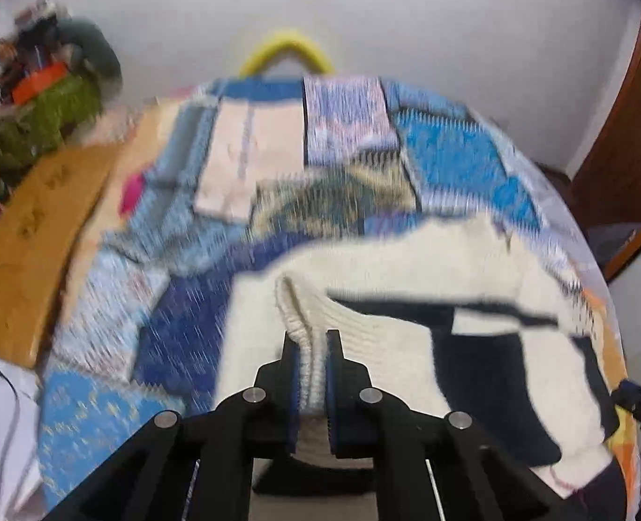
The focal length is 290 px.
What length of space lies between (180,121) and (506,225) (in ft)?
1.875

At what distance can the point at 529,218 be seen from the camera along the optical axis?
1.309 feet

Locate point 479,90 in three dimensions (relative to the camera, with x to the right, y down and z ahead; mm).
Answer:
(868, -926, 1192)

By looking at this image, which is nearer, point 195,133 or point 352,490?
point 352,490

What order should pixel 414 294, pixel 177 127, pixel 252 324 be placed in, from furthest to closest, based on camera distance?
pixel 177 127 → pixel 414 294 → pixel 252 324

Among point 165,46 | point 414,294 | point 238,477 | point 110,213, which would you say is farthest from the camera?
point 165,46

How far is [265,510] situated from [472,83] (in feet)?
5.680

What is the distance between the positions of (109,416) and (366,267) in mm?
271

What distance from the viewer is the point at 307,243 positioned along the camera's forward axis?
0.271 meters

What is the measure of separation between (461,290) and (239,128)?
43.9 cm

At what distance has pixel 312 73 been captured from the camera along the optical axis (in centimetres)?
114.3

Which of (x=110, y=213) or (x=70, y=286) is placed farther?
(x=110, y=213)

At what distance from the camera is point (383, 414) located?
6.7cm

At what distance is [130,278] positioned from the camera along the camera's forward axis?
0.262 m

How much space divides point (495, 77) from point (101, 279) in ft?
5.866

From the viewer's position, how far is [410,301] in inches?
8.64

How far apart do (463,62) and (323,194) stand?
1.353 meters

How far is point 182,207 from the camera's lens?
14.42 inches

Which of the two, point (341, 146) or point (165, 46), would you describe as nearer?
point (341, 146)

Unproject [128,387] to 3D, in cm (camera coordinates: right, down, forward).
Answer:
(-17.5, 11.5, 20.1)

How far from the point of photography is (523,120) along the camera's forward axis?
51.43 inches

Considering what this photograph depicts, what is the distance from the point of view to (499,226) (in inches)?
12.74

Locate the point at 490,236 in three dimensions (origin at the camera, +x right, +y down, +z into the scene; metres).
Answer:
(0.169, -0.024, 0.249)
